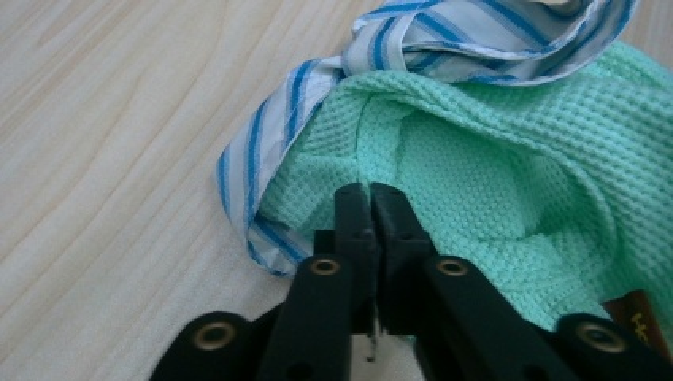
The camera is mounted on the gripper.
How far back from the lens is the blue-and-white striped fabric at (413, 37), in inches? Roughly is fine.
4 in, roughly.
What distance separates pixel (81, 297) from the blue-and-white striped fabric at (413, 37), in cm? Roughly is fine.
That's roughly 13 cm.
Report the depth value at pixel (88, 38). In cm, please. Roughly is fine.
It's roughly 14 cm from the lens.
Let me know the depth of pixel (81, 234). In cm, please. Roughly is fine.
Its depth is about 12 cm.
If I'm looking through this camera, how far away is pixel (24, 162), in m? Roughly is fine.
It's 0.13 m away.
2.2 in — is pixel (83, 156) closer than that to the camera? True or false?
false
